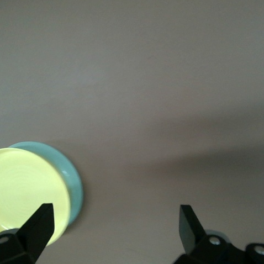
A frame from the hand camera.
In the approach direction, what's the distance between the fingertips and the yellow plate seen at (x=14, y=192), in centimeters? 19.4 centimeters
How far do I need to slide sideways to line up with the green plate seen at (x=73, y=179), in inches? left 3.6 inches
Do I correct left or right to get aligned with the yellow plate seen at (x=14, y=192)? left
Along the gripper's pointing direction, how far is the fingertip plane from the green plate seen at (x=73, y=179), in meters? 0.200 meters
